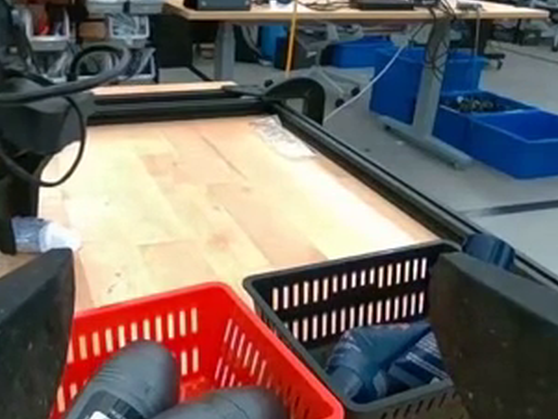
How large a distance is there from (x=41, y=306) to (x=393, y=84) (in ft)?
11.71

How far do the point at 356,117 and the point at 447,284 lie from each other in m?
3.67

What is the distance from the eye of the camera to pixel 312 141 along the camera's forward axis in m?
0.72

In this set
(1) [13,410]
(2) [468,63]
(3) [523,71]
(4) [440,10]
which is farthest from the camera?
(3) [523,71]

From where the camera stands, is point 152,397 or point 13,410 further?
point 152,397

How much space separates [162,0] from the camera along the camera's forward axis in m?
2.22

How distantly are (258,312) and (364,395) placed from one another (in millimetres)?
68

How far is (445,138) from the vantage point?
3.33 metres

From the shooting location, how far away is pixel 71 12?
2.16 metres

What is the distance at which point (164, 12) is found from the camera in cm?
227.8

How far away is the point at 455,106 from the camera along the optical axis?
3457 millimetres

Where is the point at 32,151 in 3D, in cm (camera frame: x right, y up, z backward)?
(-17.2, 4.0, -39.6)

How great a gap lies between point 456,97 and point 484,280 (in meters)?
3.61

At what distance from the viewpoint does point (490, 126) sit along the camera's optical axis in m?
3.11

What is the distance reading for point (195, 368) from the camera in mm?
332

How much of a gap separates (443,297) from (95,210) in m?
0.45

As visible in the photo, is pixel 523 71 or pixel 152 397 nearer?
pixel 152 397

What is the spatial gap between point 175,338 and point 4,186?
19.2 cm

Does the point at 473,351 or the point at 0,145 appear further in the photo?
the point at 0,145

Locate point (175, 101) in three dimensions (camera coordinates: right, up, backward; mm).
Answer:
(-141, 147, -792)

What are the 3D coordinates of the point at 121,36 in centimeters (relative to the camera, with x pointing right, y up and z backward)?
(-60.8, 66.9, -221.1)

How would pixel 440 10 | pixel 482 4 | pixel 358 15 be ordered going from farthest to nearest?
pixel 482 4
pixel 440 10
pixel 358 15

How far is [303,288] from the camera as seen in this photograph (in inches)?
14.24
